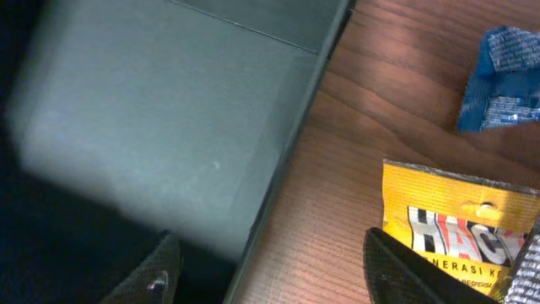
To line the hand up with the small blue packet at <501, 104>, how far left or right, and how far up or down, in cm?
Answer: right 13 centimetres / up 3 centimetres
Please say if the yellow packet at <460, 216> is on the left or right of the tool.
Answer: right
what's the forward distance to the yellow packet at <460, 216> from the fingertips along the gripper's pointing direction
Use cm.
Answer: 4 centimetres
How far must the end effector move forward until its tips are level with the small blue packet at <501, 104>, in cm?
Answer: 8 centimetres
